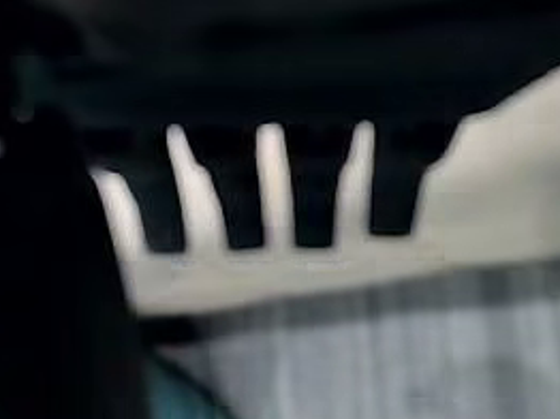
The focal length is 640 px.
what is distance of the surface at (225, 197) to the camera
Around 11.1 cm.
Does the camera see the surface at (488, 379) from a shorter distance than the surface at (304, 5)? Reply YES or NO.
NO.
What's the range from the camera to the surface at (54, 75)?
Around 7.1 cm.
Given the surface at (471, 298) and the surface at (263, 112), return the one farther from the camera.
The surface at (471, 298).
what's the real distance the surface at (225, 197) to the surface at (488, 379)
Around 59.5 cm.
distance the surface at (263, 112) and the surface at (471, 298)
Around 62.5 cm.
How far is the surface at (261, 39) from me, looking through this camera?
Around 6.7 cm.
